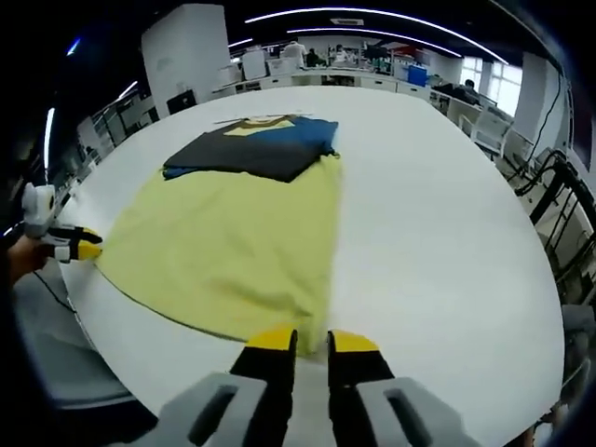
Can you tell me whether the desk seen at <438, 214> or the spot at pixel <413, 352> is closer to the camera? The spot at pixel <413, 352> is nearer.
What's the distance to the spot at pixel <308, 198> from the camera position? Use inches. The camera is 7.8 in from the spot at pixel <308, 198>.
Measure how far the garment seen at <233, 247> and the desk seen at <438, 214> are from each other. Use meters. I get 0.209 m.
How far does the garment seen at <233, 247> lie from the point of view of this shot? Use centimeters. The depth is 16.6 cm.
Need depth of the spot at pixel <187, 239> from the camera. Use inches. That's 6.9 in.
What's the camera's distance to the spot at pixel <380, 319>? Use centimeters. Depth: 11.9 cm.
